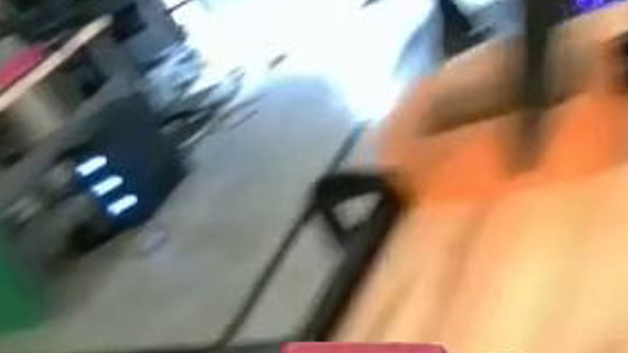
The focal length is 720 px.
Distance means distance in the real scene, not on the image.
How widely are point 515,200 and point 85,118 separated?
3508 mm

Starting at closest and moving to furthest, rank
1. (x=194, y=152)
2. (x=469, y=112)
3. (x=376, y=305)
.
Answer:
(x=376, y=305) → (x=469, y=112) → (x=194, y=152)

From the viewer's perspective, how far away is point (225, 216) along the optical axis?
3.298 m

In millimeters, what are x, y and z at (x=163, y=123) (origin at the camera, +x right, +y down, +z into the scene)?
(-855, -291, 4155)

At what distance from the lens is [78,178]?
12.249 feet

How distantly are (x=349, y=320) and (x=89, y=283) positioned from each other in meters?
3.163

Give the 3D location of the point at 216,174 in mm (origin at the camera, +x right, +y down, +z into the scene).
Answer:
(-521, -3, 3875)

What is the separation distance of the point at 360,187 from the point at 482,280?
205 mm

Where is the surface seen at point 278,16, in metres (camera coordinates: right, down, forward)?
(-0.228, -1.006, 4.772)

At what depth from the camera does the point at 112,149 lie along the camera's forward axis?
377.4cm

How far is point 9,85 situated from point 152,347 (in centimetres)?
150.0

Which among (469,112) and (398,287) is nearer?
(398,287)

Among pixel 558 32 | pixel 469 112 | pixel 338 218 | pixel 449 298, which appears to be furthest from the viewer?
pixel 338 218

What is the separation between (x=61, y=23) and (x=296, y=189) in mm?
1979

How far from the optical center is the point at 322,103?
3896mm

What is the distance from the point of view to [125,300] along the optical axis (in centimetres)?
306.9

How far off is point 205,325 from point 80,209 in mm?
1728

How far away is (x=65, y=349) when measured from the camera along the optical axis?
2.969 meters

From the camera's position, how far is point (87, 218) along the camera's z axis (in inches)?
153.67

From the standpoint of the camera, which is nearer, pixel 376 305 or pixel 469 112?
pixel 376 305

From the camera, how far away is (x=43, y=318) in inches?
134.78

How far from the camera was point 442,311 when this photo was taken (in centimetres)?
52.4

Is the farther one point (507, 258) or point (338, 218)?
point (338, 218)
